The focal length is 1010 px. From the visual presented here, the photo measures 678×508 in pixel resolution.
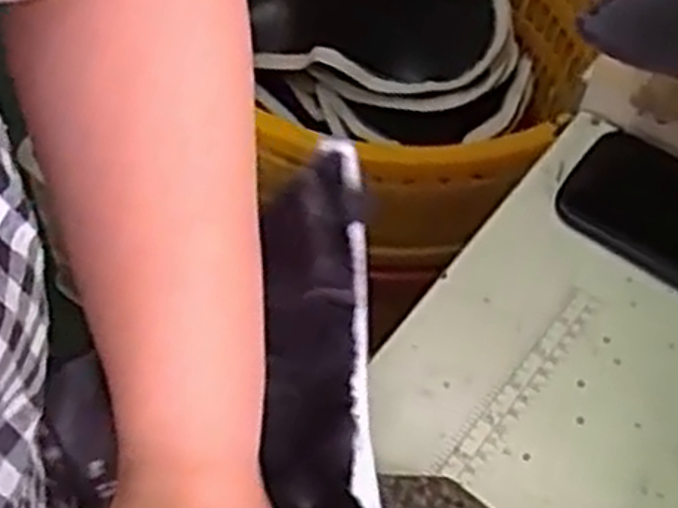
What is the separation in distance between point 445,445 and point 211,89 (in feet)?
0.823

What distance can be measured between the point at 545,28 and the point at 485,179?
1.146ft

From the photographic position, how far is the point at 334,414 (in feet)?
1.502

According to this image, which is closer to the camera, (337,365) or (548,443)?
(337,365)

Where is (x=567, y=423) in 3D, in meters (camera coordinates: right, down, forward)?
(0.117, 0.086, 0.531)

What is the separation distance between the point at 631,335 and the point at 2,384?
39.2 centimetres

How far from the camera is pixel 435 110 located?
100.4cm

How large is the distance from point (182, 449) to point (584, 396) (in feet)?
0.889

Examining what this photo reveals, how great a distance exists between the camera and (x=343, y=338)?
44.9 centimetres

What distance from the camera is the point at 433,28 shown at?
39.69 inches

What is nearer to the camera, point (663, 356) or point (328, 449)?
point (328, 449)

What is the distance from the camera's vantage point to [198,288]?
13.77 inches

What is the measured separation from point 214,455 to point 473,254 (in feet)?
0.910

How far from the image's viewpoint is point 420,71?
0.992 metres

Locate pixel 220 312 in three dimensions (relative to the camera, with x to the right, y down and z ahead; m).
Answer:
(-0.041, 0.020, 0.354)

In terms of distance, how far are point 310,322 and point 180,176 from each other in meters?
0.126

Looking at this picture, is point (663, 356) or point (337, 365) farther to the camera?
point (663, 356)

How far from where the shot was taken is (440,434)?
51.8 cm

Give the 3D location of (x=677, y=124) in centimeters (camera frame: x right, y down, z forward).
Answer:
(20.6, -7.9, 61.6)

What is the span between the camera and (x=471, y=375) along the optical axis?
1.768 ft

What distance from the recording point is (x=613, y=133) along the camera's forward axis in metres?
0.642
